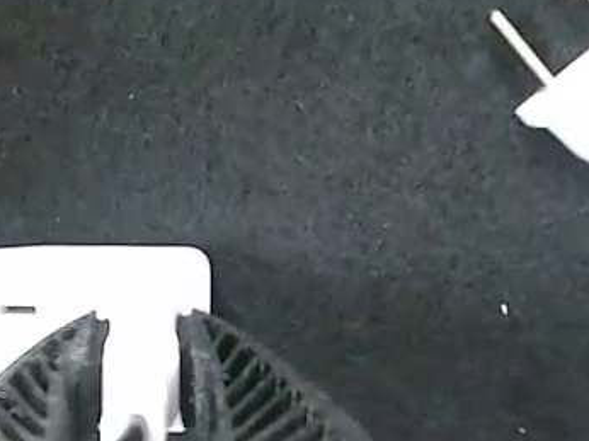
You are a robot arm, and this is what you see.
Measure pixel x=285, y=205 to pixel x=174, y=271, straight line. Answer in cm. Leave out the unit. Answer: 2.2
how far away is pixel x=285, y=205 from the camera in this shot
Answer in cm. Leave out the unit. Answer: 13.0
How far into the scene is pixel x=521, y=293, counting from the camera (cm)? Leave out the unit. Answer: 12.9
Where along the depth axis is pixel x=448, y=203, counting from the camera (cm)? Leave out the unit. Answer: 12.8
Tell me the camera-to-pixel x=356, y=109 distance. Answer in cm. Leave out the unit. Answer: 12.8
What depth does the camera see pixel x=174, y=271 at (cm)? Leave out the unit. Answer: 12.9
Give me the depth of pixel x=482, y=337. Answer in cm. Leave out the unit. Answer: 13.0
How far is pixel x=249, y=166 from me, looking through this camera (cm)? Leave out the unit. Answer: 13.0
